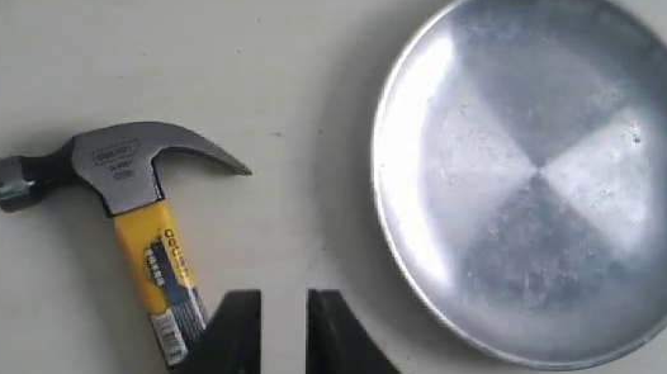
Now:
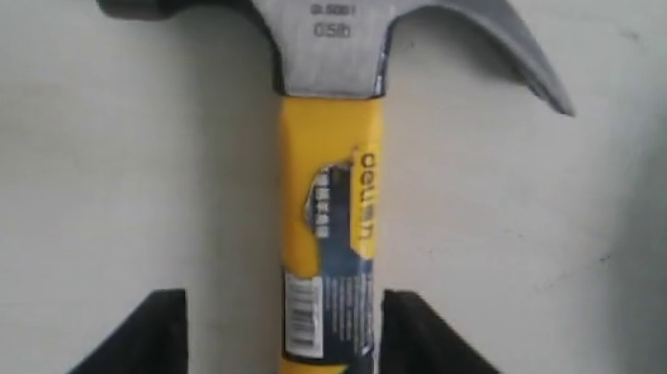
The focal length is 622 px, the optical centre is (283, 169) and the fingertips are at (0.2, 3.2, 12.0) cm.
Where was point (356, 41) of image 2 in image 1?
[138, 175]
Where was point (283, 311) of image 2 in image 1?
[157, 340]
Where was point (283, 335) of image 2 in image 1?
[163, 355]
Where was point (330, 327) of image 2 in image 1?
[187, 337]
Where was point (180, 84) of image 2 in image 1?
[56, 240]
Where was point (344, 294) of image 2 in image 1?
[186, 313]
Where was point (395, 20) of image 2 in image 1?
[152, 160]
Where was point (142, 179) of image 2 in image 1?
[50, 304]
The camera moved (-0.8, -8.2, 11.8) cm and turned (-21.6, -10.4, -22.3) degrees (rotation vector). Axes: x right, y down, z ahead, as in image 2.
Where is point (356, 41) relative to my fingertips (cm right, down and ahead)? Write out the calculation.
In image 1: (138, 175)
Lens distortion: small
Corrected for the turn = (138, 175) rotated by (21.6, 10.4, 22.3) degrees = (301, -100)
Disparity in y = -100 - 41 = -141 px
Pixels from centre = -100 - 169 = -269 px
Depth = (focal length · move down - pixels from centre · move ahead) / disparity = (622 · (-8.2) - (-269) · 11.8) / (-141) = (-5100.4 - (-3174.2)) / (-141) = -1926.2 / (-141) = 13.7 cm
Right of the camera = (x - centre x) · depth / focal length = (356 - 283) · 13.7 / 622 = 1.6 cm
Down from the camera = (y - centre y) · depth / focal length = (41 - 169) · 13.7 / 622 = -2.8 cm
From the fingertips = (right, down, depth) - fingertips = (1.6, -2.8, 13.7) - (0.2, 3.2, 12.0) = (1.4, -6.0, 1.7) cm
Between the fingers? no
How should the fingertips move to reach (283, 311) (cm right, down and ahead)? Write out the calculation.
In image 1: (157, 340)
Lens distortion: small
Corrected for the turn = (157, 340) rotated by (21.6, 10.4, 22.3) degrees = (263, 69)
Disparity in y = 69 - 311 = -242 px
Pixels from centre = 69 - 169 = -100 px
Depth = (focal length · move down - pixels from centre · move ahead) / disparity = (622 · (-8.2) - (-100) · 11.8) / (-242) = (-5100.4 - (-1180)) / (-242) = -3920.4 / (-242) = 16.2 cm
Right of the camera = (x - centre x) · depth / focal length = (283 - 283) · 16.2 / 622 = 0.0 cm
Down from the camera = (y - centre y) · depth / focal length = (311 - 169) · 16.2 / 622 = 3.7 cm
From the fingertips = (right, down, depth) - fingertips = (0.0, 3.7, 16.2) - (0.2, 3.2, 12.0) = (-0.2, 0.5, 4.2) cm
Between the fingers? no
